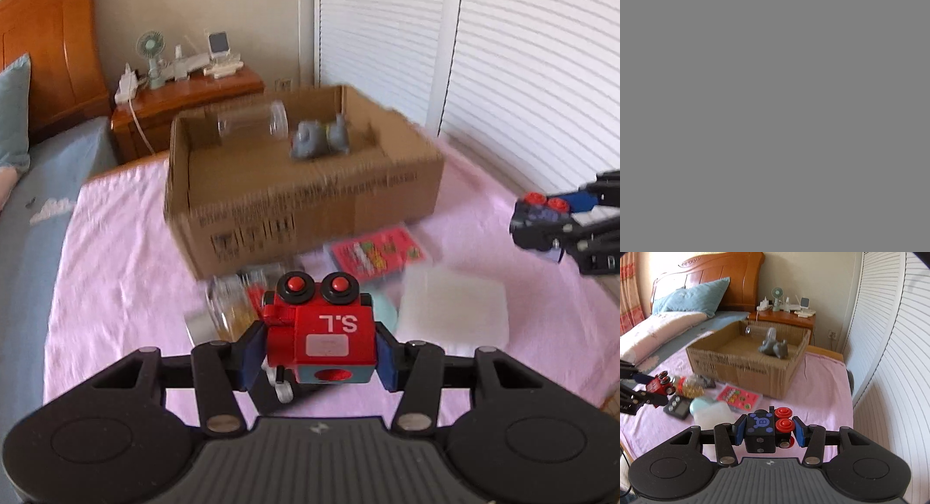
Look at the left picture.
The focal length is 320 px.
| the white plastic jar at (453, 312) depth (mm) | 208 |
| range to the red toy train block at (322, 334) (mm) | 133 |
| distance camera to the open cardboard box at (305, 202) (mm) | 258 |
